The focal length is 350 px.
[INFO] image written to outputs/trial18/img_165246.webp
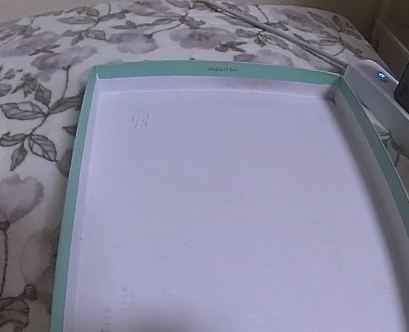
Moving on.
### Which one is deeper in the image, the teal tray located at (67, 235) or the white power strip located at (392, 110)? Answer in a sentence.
The more distant is the white power strip.

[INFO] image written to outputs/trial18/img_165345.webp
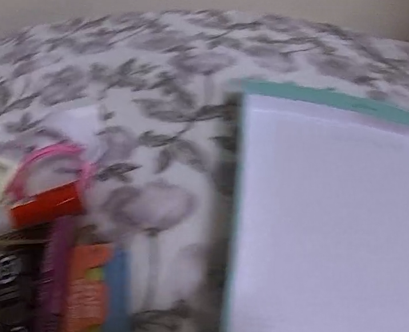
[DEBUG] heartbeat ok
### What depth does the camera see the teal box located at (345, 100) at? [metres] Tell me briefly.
Close to 0.299 meters.

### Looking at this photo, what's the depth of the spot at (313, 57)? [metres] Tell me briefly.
About 0.394 meters.

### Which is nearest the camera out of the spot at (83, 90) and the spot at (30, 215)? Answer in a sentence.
The nearer one is the spot at (30, 215).

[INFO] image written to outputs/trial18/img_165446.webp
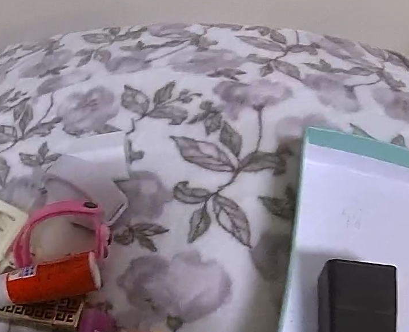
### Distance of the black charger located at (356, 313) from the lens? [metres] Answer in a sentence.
Its depth is about 0.149 meters.

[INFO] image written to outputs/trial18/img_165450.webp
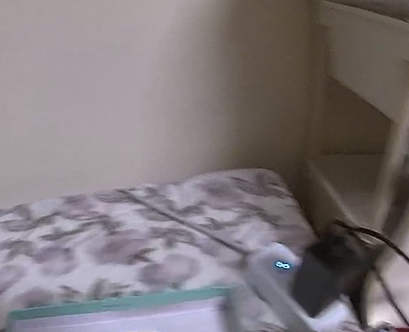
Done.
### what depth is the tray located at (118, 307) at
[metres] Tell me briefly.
About 0.313 meters.

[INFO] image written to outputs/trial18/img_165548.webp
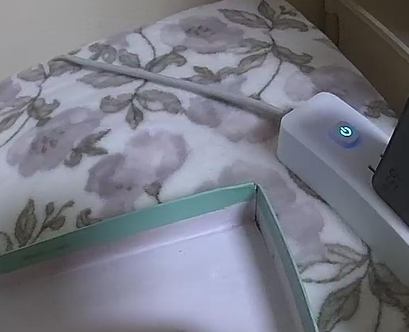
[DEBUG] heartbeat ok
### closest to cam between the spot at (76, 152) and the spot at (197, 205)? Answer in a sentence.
Pretty sure it's the spot at (197, 205).

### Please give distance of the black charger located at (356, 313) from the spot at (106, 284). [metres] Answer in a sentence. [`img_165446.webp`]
I get 0.144 meters.

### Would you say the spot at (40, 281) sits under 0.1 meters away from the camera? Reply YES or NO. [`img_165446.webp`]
NO.

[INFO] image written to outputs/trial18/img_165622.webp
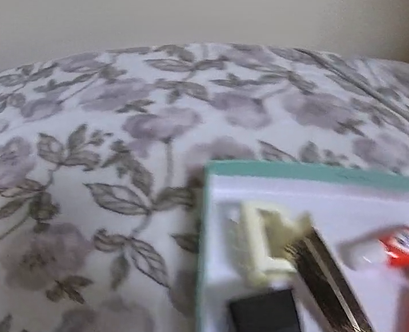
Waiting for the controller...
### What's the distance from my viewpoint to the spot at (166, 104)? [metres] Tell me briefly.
Around 0.350 meters.

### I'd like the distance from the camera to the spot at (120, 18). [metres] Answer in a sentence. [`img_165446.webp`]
Its depth is about 0.467 meters.

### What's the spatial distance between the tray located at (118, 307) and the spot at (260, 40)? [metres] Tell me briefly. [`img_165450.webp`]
Around 0.413 meters, point to point.

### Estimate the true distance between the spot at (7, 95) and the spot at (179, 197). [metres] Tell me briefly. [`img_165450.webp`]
~0.291 meters

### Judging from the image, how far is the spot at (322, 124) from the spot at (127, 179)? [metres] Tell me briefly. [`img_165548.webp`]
Approximately 0.121 meters.

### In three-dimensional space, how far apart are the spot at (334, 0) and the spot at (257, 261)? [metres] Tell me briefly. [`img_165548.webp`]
Looks like 0.345 meters.

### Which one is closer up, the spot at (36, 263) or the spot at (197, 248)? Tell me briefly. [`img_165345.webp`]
The spot at (36, 263), by the look of it.

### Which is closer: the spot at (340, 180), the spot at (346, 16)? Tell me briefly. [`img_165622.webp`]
Closer: the spot at (340, 180)

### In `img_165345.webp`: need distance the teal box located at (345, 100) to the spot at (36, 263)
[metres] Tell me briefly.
Looks like 0.282 meters.

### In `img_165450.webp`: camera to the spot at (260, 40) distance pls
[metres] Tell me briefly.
0.501 meters.

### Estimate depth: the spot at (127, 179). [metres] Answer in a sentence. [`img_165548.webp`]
I'd say 0.216 meters.

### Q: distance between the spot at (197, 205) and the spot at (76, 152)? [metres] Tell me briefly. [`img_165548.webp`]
Looks like 0.110 meters.

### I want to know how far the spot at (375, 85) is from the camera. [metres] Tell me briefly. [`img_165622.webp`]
Roughly 0.388 meters.

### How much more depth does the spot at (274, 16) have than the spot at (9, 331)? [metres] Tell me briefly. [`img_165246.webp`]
Just about 0.305 meters.

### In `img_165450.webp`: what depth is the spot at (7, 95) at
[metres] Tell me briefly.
Close to 0.445 meters.

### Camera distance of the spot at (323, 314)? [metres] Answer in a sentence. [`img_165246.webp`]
It's about 0.191 meters away.

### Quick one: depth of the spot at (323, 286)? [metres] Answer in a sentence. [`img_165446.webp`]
That's 0.169 meters.

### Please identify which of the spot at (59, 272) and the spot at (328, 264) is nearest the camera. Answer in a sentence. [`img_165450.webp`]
That would be the spot at (328, 264).

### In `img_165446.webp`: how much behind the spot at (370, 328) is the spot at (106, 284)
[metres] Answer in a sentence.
Depth difference is 0.054 meters.

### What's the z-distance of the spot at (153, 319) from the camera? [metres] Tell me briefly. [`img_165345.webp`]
0.191 meters or so.

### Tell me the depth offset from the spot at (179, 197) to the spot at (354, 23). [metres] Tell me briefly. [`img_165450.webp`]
Approximately -0.100 meters.

